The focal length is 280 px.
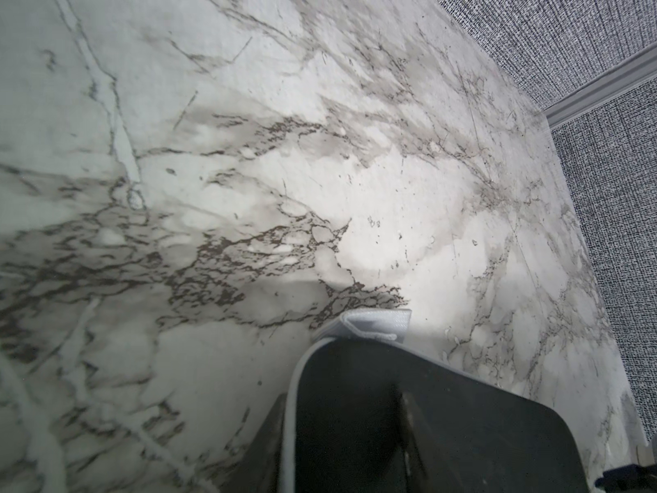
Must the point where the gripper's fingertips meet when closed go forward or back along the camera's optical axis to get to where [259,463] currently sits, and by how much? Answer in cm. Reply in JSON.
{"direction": "back", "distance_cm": 3.0}

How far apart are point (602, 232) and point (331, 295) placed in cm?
70.3

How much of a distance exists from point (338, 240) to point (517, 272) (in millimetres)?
231

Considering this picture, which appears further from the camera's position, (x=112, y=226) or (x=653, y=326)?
(x=653, y=326)

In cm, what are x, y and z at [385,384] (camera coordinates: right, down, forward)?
(2.0, 4.5, 9.4)

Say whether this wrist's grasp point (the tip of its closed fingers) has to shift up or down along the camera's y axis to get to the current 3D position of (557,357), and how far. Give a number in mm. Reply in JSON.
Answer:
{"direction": "down", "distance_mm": 58}

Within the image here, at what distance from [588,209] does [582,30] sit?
31.7 cm

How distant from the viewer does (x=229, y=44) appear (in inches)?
5.10

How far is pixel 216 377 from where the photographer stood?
0.305 ft

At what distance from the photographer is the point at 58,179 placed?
8.2 cm

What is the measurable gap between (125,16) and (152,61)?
1.6 cm

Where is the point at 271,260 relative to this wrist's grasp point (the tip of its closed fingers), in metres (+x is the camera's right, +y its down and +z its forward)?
(-0.026, -0.047, 0.021)

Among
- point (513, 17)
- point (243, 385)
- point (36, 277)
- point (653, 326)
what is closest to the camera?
point (36, 277)

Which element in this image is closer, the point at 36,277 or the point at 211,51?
the point at 36,277

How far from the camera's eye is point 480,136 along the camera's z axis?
301 millimetres

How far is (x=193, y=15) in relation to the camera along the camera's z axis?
0.122 metres

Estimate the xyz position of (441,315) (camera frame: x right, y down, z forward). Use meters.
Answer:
(0.075, 0.043, 0.178)

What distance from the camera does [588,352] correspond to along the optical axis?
1.163 ft

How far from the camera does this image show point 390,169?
18.3cm

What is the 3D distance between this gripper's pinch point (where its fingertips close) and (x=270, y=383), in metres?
0.026

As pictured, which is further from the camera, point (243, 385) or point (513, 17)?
point (513, 17)

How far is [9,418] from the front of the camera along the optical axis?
6.6cm

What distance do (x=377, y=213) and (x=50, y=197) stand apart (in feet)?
0.449

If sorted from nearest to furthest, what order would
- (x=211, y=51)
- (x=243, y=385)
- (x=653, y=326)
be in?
(x=243, y=385) < (x=211, y=51) < (x=653, y=326)

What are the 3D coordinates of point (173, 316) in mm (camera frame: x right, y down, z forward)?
(-50, 21, 90)

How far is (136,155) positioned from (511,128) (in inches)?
17.89

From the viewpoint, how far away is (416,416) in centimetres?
7.9
